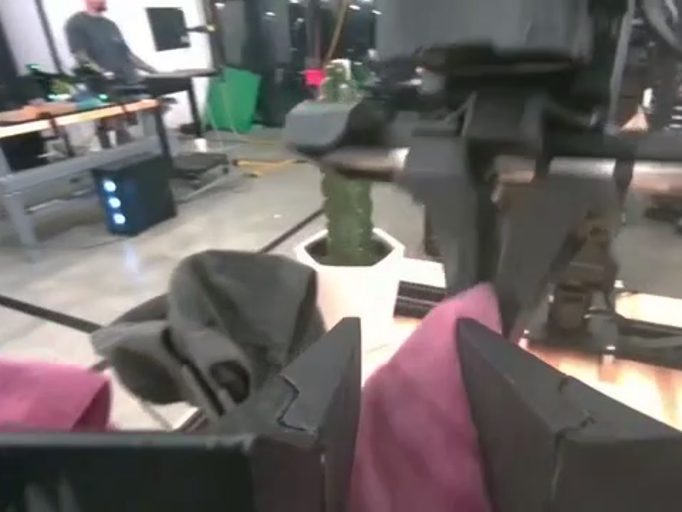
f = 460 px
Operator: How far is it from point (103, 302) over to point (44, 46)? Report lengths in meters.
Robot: Approximately 2.387 m.
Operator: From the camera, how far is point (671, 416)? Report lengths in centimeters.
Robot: Approximately 49.2 cm.
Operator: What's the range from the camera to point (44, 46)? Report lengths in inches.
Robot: Approximately 144.6 in.
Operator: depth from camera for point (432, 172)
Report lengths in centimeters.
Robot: Approximately 15.5 cm.
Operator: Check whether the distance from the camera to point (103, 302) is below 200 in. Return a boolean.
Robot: True
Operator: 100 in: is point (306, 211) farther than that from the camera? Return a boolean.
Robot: True
